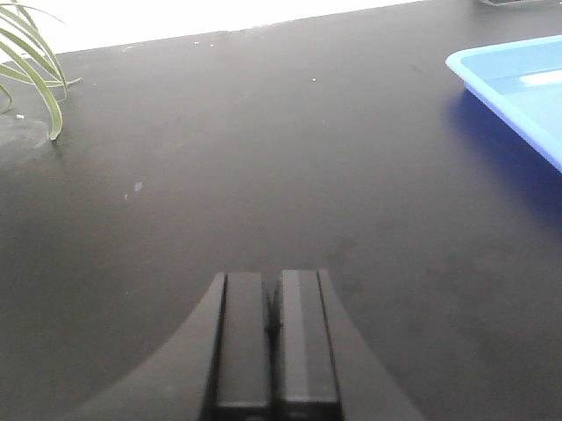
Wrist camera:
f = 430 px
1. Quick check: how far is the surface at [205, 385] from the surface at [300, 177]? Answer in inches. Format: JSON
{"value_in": 12.3}
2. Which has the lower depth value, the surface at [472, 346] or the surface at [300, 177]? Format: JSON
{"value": "surface at [472, 346]"}
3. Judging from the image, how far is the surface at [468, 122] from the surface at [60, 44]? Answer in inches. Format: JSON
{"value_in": 28.7}
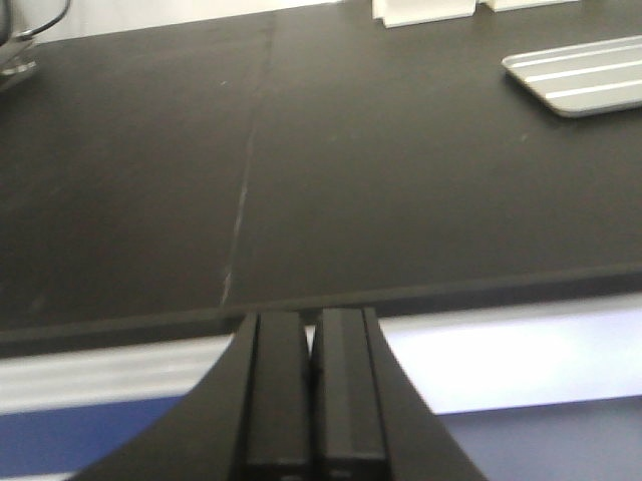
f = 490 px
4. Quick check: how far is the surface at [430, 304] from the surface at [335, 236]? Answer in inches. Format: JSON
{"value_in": 3.2}
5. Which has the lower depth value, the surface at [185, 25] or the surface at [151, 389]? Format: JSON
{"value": "surface at [151, 389]"}
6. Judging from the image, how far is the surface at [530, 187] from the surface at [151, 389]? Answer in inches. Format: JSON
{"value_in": 12.4}
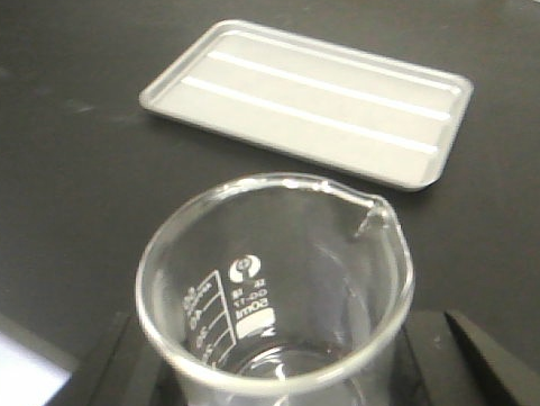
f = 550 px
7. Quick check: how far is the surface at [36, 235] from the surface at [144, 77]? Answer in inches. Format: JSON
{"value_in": 7.1}
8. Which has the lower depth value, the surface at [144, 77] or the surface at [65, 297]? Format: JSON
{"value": "surface at [65, 297]"}
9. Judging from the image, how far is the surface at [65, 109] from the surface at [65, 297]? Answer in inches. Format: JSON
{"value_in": 7.1}
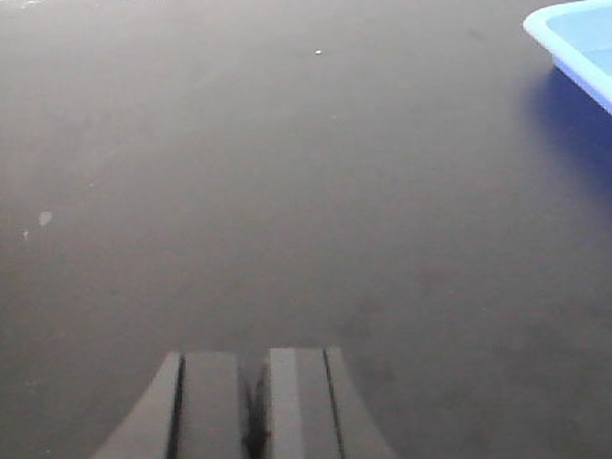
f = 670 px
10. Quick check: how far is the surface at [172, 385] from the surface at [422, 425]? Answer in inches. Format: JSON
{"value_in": 6.8}
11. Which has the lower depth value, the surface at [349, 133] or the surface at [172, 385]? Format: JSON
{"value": "surface at [172, 385]"}
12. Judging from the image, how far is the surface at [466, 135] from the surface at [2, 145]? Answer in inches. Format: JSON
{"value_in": 12.7}
